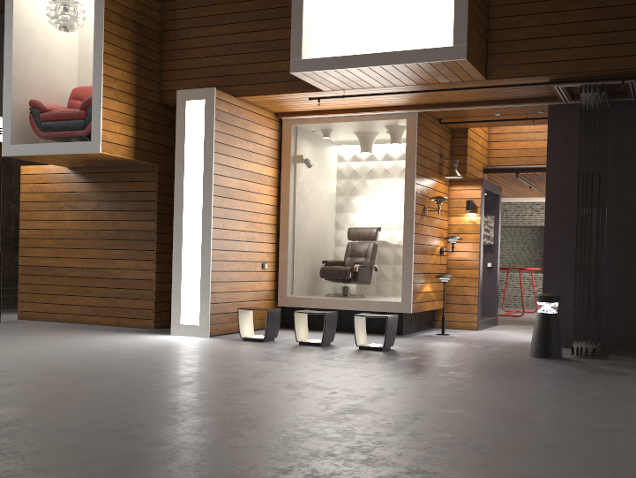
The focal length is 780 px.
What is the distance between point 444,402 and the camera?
17.9 feet

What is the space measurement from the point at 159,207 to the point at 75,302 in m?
1.93

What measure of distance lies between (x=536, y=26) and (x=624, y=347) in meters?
3.95

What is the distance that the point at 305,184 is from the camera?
11.7 m

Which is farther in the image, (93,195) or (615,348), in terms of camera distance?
(93,195)

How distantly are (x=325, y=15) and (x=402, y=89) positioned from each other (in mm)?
1252

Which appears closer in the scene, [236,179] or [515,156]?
[236,179]

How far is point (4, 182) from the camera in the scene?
45.4 ft

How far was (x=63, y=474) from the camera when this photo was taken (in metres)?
3.42

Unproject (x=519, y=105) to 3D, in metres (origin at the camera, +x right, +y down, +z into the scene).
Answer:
(2.52, -1.67, 9.83)

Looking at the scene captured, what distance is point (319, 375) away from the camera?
6.66m

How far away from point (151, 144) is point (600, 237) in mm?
5809

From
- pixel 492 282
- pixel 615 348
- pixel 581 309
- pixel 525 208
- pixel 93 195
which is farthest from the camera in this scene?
pixel 525 208

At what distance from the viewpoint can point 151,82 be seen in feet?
34.5

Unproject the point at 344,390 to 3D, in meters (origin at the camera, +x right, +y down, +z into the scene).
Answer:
(0.20, 1.15, 5.89)

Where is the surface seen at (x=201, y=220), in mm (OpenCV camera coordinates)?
(-1445, -227, 9758)

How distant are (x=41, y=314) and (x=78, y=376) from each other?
5628 millimetres

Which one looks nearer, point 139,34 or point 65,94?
point 139,34

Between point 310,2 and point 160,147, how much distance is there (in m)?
3.06

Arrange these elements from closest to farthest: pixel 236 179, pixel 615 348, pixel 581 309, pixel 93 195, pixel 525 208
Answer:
pixel 581 309
pixel 615 348
pixel 236 179
pixel 93 195
pixel 525 208

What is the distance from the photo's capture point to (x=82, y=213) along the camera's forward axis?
11.2m

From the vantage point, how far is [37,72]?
10651mm

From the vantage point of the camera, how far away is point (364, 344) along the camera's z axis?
29.3ft
